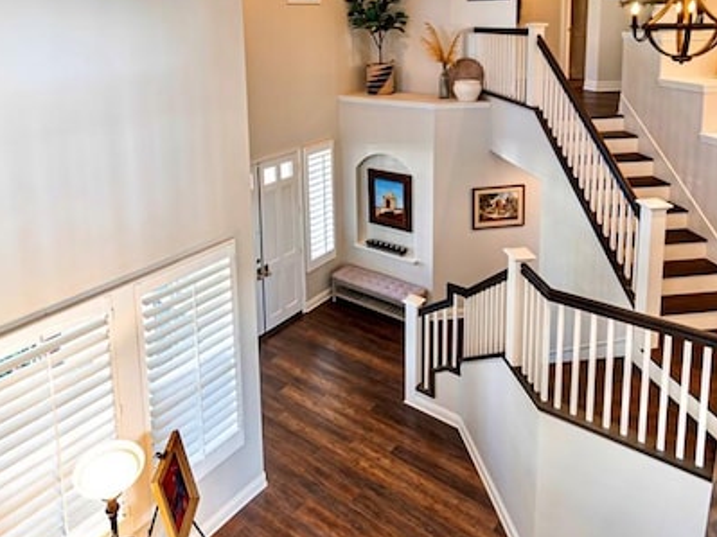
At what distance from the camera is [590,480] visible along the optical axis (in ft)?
14.7

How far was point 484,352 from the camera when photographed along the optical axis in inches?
241

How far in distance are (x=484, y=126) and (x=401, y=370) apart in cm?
304

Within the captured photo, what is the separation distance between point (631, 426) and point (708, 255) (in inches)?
92.9

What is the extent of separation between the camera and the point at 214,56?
15.0 feet

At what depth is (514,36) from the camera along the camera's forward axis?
25.6 feet

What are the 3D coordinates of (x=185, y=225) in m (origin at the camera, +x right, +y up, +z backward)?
(-1.05, 0.26, -4.46)

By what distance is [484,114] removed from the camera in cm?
869

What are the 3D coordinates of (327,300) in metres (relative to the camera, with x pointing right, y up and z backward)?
(-0.41, -0.43, -9.85)

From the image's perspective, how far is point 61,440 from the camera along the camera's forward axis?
12.1 ft

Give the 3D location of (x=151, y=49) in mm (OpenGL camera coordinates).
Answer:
(-1157, 1226, -4086)

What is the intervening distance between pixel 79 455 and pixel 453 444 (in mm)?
3574

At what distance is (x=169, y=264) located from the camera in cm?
433

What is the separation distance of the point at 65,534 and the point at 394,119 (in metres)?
6.43

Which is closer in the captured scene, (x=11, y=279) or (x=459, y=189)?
(x=11, y=279)

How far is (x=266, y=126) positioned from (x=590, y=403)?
516 cm

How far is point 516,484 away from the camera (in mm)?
5212

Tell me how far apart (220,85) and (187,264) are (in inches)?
46.2

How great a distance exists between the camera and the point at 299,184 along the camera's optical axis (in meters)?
9.03

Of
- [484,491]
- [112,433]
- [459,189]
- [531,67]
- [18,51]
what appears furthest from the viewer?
[459,189]

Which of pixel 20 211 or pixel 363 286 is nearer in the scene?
pixel 20 211

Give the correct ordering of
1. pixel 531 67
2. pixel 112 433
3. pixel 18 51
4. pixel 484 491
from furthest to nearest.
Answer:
pixel 531 67 → pixel 484 491 → pixel 112 433 → pixel 18 51

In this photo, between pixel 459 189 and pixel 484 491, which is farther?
pixel 459 189
